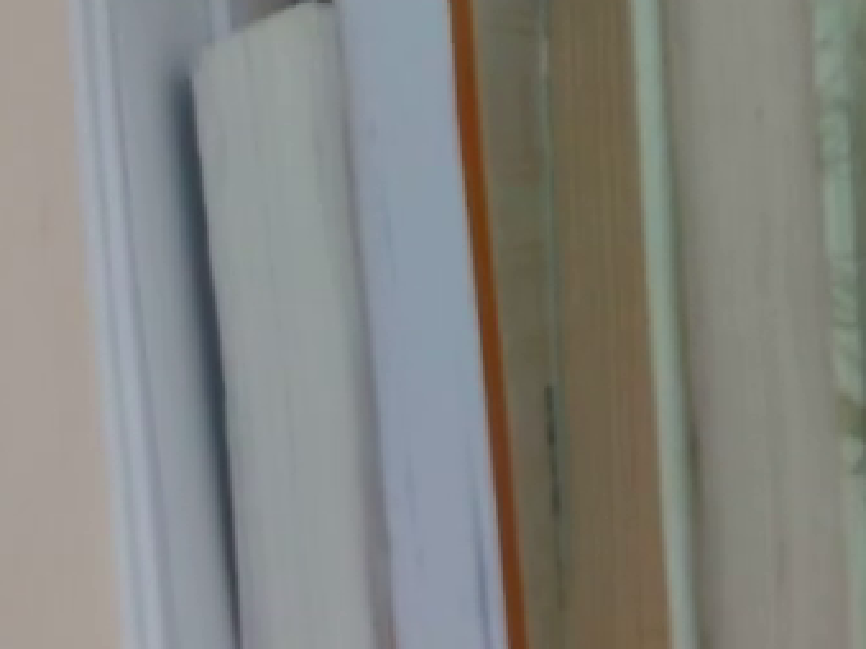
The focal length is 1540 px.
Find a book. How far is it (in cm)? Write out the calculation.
Pixel: (315, 617)
Endpoints: (228, 421), (371, 408)
Apparent span = √((371 - 228)² + (421 - 408)²) = 144 px
True span ≈ 1.7 cm
Depth = focal length · true span / apparent span = 1540 · 1.7 / 144 = 18.2 cm
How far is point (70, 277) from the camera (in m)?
0.178
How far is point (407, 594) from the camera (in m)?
0.171
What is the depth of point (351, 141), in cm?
16.9
